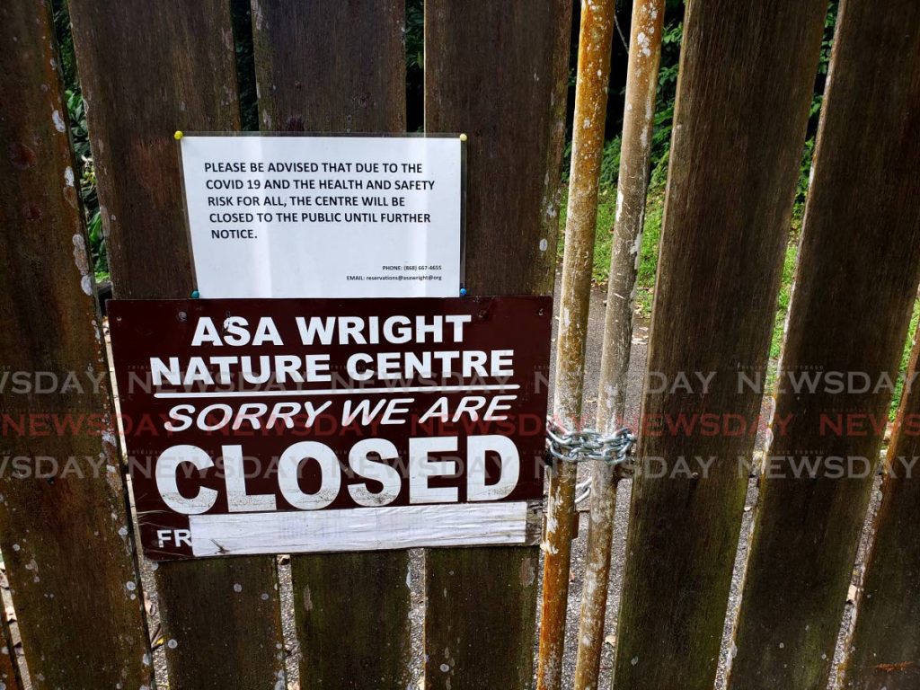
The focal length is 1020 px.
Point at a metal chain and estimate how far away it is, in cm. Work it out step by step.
Pixel: (588, 445)
Edges: (546, 441), (631, 448)
Size in the image = sqrt((631 - 546)**2 + (448 - 441)**2) = 85 px
True size ~ 9.3 cm
Distance = focal length * true size / size in the image = 1020 * 9.3 / 85 = 111.6 cm
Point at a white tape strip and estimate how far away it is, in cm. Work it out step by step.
Pixel: (360, 529)
Edges: (192, 535), (526, 521)
Size in the image = sqrt((526 - 192)**2 + (535 - 521)**2) = 334 px
True size ~ 37.1 cm
Distance = focal length * true size / size in the image = 1020 * 37.1 / 334 = 113.3 cm
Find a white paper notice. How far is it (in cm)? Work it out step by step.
Pixel: (324, 215)
Edges: (190, 212), (460, 217)
Size in the image = sqrt((460 - 190)**2 + (217 - 212)**2) = 270 px
True size ~ 27.1 cm
Distance = focal length * true size / size in the image = 1020 * 27.1 / 270 = 102.4 cm
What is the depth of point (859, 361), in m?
1.10
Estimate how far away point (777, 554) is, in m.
1.18
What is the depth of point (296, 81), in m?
0.99
